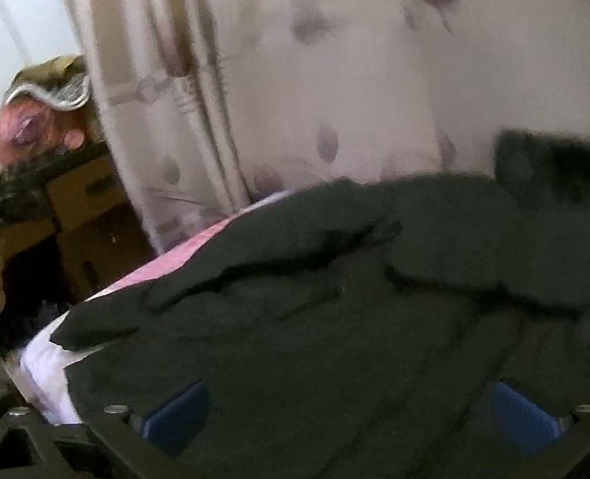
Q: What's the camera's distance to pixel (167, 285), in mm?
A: About 502 mm from the camera.
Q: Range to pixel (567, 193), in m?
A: I'd estimate 0.492 m.
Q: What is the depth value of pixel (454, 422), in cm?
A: 23.3 cm, roughly.
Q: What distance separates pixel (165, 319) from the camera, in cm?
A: The depth is 42.7 cm.
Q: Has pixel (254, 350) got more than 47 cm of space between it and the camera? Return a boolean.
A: false
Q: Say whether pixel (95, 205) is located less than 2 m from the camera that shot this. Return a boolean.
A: true
